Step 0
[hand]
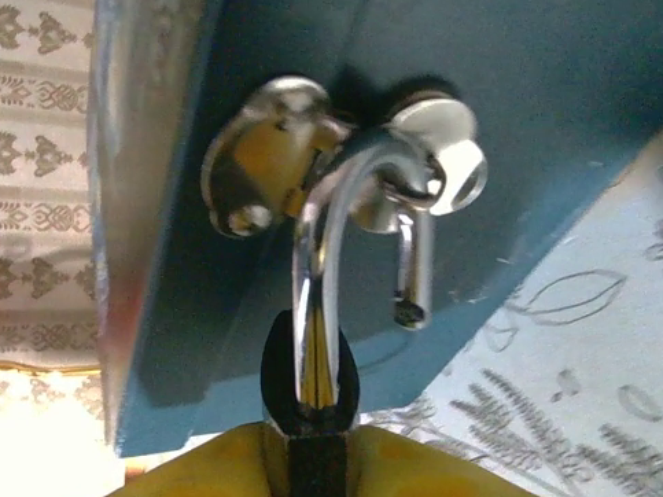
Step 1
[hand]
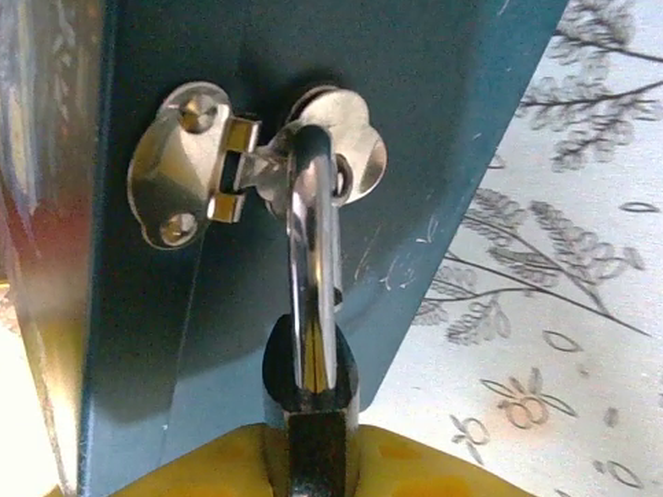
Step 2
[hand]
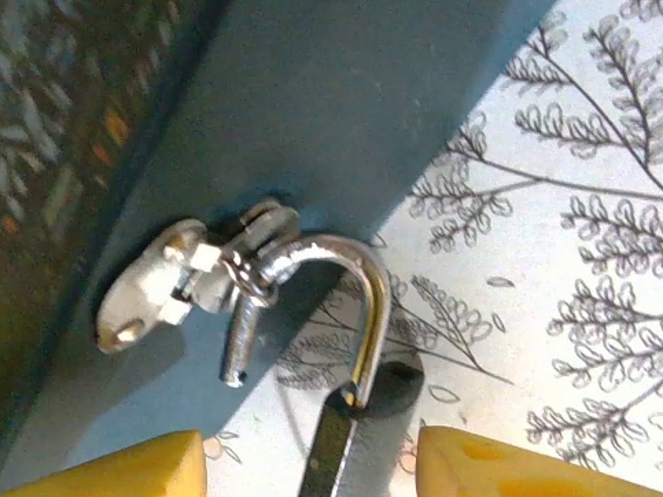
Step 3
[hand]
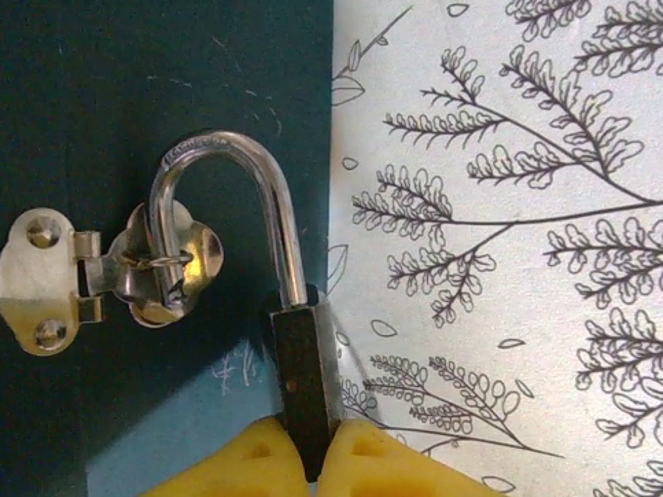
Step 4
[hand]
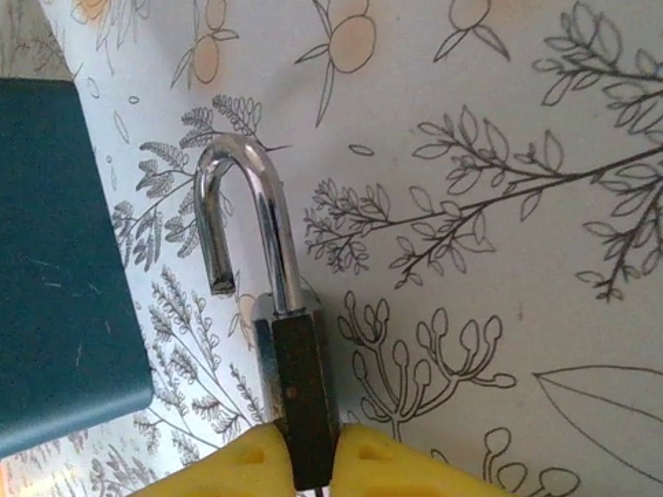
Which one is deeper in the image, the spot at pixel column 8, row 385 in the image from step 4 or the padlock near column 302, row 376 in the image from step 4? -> The spot at pixel column 8, row 385 in the image from step 4, by depth.
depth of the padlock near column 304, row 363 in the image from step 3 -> I'd estimate 9 cm.
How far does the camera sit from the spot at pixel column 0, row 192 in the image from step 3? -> 7 cm.
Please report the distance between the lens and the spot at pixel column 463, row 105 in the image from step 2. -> Roughly 10 cm from the viewpoint.
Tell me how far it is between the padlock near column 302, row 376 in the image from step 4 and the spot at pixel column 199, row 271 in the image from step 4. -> Close to 6 cm.
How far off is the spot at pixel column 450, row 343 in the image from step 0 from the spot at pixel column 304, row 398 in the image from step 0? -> The distance is about 6 cm.
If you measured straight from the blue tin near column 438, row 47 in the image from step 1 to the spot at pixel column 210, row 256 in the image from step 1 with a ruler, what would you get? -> About 5 cm, straight-line.
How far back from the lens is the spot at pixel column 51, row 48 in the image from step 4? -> Looks like 20 cm.
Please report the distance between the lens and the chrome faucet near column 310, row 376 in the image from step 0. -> It's about 7 cm away.
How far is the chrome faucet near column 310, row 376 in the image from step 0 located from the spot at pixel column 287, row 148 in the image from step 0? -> Approximately 3 cm.
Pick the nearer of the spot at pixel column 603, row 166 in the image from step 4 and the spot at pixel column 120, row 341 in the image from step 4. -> That's the spot at pixel column 603, row 166 in the image from step 4.
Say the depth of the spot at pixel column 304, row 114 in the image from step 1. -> Maybe 7 cm.
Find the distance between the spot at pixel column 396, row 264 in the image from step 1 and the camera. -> 11 cm.
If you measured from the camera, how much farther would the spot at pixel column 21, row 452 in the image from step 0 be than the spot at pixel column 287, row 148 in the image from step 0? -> The spot at pixel column 21, row 452 in the image from step 0 is 53 cm farther back.
